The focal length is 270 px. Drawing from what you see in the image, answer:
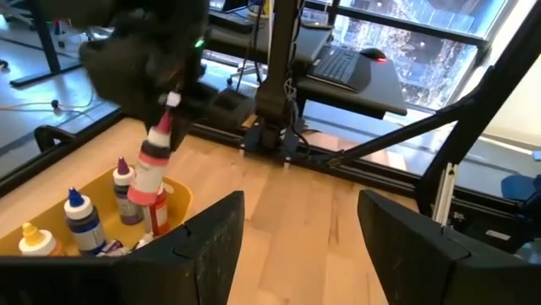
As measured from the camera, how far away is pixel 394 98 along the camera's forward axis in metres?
0.902

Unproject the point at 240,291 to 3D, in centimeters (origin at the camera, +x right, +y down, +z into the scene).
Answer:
(-4.5, 18.9, 37.9)

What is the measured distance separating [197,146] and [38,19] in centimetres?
275.2

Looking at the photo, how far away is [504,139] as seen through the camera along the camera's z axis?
9.866 feet

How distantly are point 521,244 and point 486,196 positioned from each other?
114 millimetres

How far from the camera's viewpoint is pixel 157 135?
299 millimetres

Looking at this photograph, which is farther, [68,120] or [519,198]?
[68,120]

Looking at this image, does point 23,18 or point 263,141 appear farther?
point 23,18

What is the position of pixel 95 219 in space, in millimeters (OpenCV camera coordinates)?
(-231, 82, 351)

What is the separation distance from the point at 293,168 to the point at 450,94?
135.94 inches

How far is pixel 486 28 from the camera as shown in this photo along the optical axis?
287.4 centimetres

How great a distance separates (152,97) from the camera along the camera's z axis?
8.79 inches

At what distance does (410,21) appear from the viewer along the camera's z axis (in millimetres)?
3020

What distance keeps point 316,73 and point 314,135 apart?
10.22 inches

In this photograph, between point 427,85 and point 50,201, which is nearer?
point 50,201

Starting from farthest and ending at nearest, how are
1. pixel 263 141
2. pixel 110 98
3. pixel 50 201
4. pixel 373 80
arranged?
pixel 373 80 → pixel 263 141 → pixel 50 201 → pixel 110 98

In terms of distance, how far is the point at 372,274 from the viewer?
43.9 cm

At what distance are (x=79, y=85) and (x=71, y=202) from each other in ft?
8.988

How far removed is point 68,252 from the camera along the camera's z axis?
1.227 ft

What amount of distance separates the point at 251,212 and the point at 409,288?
0.437 metres

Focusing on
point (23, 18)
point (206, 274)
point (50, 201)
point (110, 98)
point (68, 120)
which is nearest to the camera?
point (206, 274)

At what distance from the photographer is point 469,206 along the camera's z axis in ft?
1.935

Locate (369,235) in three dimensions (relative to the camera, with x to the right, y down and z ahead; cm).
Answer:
(3.7, 3.0, 10.3)
